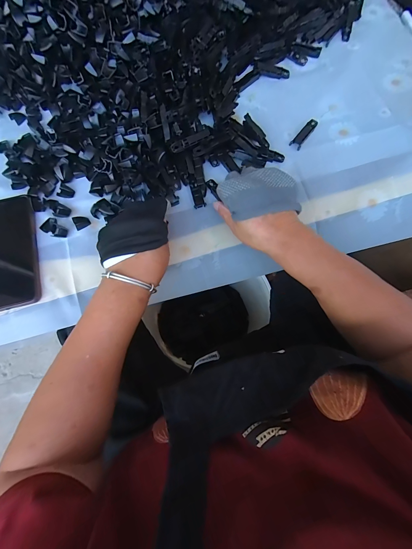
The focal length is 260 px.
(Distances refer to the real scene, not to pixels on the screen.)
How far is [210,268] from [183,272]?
1.58 inches

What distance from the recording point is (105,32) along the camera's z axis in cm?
42.5

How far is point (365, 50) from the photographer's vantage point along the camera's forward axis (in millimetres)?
473

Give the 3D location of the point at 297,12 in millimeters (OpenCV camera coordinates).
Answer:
(161, -464, 468)

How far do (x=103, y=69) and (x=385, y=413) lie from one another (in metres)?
0.57

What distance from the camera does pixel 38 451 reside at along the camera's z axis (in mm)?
236

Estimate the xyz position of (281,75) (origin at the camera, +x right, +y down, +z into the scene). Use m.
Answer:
(0.131, -0.344, 0.458)

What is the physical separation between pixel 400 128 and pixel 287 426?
18.95 inches

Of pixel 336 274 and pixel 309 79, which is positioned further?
pixel 309 79

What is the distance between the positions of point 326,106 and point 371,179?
0.15 m

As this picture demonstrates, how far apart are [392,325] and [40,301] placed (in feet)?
1.45

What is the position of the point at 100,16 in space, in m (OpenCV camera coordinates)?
(-0.168, -0.409, 0.419)

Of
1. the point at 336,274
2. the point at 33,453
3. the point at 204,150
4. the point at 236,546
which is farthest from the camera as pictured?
the point at 204,150

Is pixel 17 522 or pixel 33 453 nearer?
pixel 17 522

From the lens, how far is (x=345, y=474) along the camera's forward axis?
17.3cm

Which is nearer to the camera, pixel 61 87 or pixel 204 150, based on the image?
pixel 204 150

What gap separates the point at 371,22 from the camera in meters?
0.49

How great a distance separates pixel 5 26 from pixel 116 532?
683mm

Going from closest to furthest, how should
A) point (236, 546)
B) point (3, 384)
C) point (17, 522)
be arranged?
point (236, 546), point (17, 522), point (3, 384)

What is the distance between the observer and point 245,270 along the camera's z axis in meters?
0.38

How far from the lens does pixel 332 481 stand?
172mm

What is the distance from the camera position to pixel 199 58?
44.0cm

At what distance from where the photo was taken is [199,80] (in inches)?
16.36
